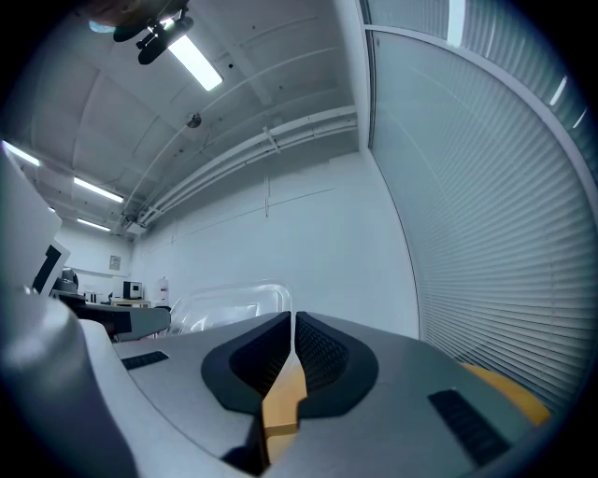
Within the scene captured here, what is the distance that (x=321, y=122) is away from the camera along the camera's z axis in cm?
132.1

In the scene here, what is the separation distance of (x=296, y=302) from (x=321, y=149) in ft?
6.550

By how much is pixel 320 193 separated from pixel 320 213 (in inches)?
10.28

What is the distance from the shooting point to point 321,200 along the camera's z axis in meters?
1.576

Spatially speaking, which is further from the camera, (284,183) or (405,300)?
(284,183)

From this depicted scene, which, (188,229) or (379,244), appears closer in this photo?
(379,244)

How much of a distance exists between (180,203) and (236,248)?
2330 millimetres

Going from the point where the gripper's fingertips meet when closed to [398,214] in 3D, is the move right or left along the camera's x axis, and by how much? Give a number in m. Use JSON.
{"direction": "right", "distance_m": 0.840}

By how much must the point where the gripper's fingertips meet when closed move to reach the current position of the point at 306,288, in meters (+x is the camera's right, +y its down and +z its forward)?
(0.092, 0.414, 1.266)

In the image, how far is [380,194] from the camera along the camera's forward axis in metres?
1.336

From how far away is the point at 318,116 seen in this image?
1212mm

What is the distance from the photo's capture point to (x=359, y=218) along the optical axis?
138.5cm

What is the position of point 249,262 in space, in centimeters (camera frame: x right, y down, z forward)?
(-57.5, 25.9, 165.1)

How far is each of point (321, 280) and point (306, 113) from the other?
220.2cm

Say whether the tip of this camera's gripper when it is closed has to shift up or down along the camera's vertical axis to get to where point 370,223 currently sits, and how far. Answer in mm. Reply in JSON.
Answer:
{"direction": "up", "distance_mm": 235}

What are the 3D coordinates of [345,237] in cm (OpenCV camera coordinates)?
(48.2, -3.9, 138.3)

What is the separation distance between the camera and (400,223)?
0.993m

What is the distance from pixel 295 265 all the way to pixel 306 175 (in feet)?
3.776

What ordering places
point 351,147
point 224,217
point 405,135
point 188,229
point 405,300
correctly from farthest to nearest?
point 188,229 → point 224,217 → point 351,147 → point 405,300 → point 405,135

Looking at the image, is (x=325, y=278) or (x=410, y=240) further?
(x=325, y=278)

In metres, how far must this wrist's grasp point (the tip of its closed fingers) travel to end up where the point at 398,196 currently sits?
1.234

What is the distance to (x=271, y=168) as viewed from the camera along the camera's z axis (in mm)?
1980

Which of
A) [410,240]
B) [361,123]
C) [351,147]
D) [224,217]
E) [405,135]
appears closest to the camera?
[405,135]

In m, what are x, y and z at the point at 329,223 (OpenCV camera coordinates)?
(0.339, -0.191, 1.474)

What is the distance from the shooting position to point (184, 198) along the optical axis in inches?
81.94

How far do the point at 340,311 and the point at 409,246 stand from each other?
0.822 m

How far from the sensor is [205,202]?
231.1 centimetres
